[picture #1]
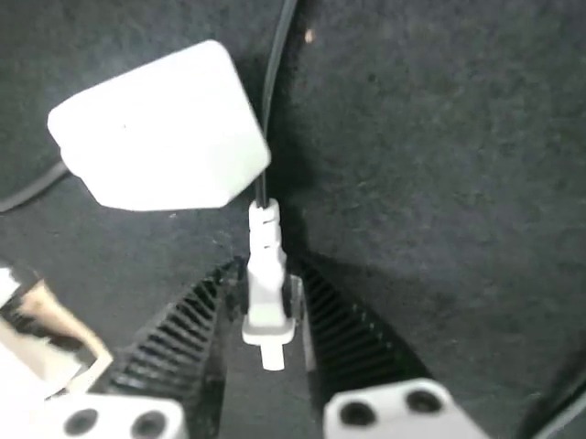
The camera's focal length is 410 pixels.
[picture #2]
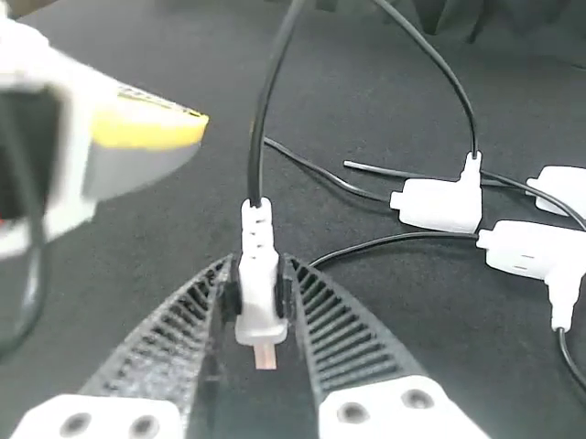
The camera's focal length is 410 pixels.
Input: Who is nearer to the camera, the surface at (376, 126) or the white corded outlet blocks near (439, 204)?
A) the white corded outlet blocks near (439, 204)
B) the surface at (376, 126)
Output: A
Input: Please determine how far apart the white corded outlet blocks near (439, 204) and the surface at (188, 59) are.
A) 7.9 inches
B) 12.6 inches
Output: B
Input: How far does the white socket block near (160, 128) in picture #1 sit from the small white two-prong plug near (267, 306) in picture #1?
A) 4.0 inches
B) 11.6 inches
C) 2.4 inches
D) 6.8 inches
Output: C
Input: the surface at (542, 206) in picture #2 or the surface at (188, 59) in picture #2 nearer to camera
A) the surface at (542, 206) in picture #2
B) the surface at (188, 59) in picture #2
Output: A
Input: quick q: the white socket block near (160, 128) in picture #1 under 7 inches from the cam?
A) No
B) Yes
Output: B
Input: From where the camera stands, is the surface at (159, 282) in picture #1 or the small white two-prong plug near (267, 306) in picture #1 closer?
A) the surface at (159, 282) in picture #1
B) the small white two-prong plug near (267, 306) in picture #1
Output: B
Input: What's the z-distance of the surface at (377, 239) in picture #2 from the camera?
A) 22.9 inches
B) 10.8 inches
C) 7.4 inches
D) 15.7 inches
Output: B
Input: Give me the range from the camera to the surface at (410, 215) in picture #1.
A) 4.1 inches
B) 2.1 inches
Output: A
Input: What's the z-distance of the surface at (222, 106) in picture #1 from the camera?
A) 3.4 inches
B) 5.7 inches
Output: A
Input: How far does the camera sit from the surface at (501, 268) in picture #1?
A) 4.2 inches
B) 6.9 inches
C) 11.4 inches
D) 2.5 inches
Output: A
